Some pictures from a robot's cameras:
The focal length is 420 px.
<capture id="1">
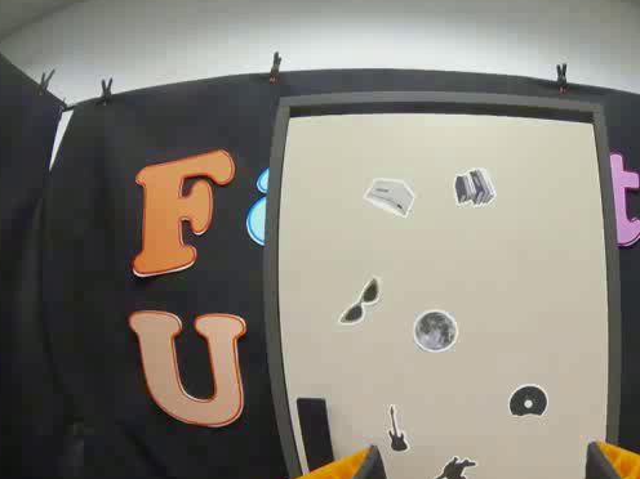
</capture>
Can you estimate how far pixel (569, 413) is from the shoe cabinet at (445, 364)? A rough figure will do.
~14 cm.
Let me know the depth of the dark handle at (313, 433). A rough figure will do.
~35 cm.
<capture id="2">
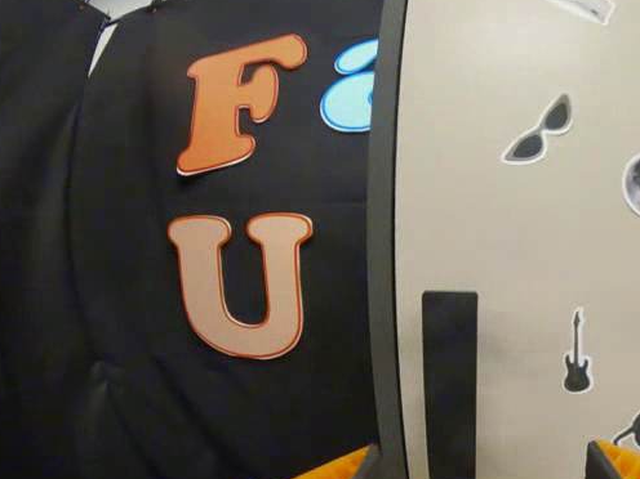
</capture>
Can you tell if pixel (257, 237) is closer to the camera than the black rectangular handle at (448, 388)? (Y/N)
N.
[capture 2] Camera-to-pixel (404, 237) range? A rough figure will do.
~23 cm.
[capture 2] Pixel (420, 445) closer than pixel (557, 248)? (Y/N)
N.
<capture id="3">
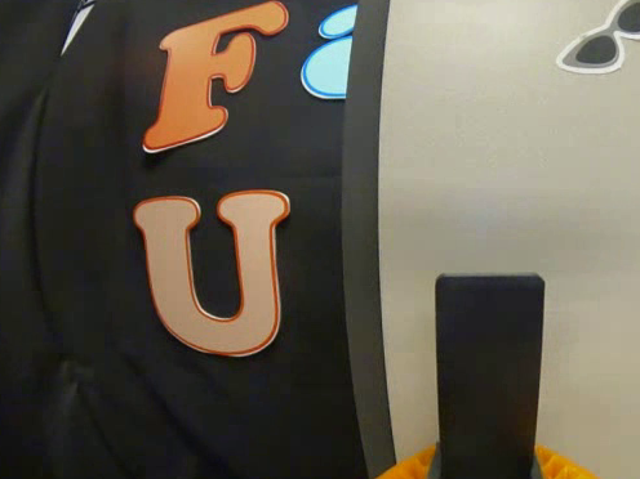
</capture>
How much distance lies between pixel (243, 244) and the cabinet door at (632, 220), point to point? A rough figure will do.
~50 cm.
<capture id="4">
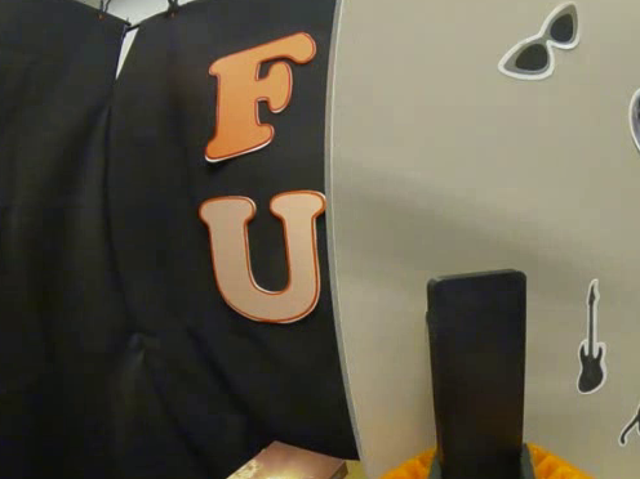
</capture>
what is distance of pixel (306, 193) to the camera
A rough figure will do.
~73 cm.
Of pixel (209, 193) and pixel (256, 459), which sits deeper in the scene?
Pixel (209, 193).
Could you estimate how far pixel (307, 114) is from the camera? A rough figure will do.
~75 cm.
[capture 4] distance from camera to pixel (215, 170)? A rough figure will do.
~82 cm.
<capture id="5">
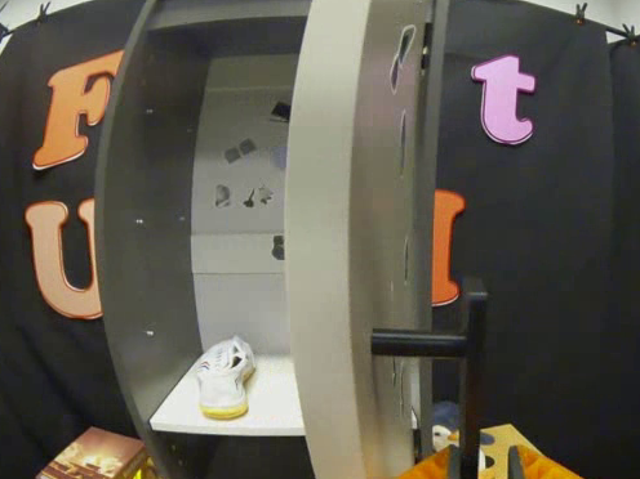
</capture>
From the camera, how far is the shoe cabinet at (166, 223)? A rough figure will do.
~59 cm.
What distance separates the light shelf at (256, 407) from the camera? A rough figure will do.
~49 cm.
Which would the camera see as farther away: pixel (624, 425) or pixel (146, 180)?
Pixel (624, 425).
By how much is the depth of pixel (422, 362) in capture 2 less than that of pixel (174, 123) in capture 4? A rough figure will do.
65 cm.
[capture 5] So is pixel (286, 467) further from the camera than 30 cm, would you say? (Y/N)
Y.
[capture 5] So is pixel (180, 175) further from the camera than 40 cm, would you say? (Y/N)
Y.
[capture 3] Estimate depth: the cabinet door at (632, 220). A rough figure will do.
~11 cm.
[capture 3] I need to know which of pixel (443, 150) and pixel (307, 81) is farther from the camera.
Pixel (307, 81).
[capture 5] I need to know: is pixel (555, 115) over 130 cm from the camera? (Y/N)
N.
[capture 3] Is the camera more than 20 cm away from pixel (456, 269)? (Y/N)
N.
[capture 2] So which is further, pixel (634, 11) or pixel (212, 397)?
Pixel (212, 397).
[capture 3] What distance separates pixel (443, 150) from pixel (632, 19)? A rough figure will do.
~10 cm.
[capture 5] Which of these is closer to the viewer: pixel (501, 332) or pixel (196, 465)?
Pixel (196, 465).
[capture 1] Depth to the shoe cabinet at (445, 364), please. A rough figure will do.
~36 cm.
